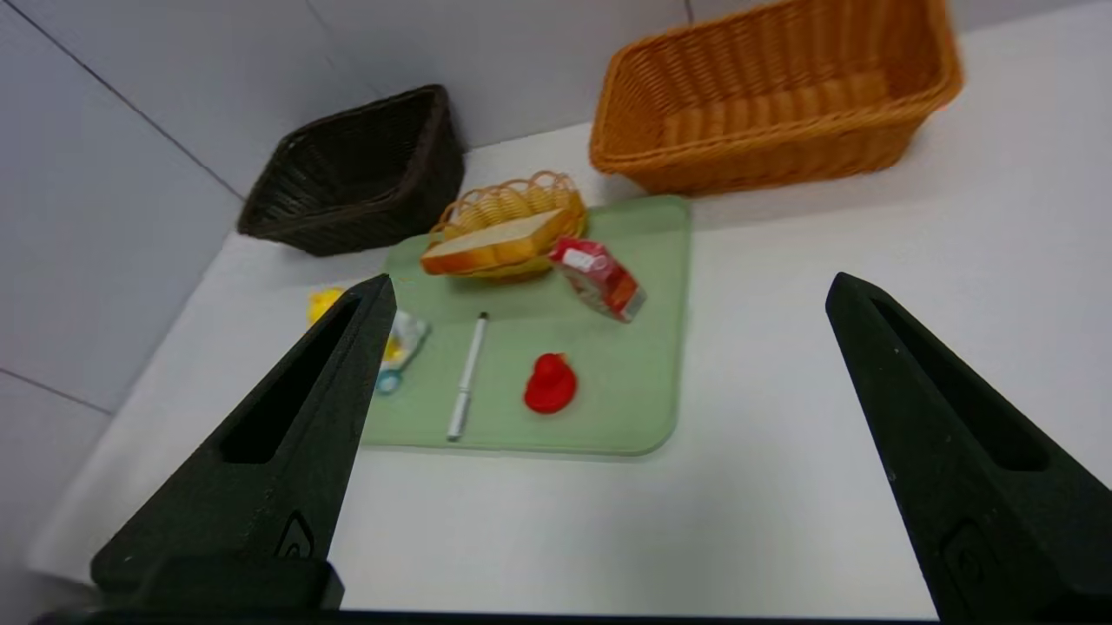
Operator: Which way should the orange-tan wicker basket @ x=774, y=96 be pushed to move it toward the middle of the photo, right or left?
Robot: left
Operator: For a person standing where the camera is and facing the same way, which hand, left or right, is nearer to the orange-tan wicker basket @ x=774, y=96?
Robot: right
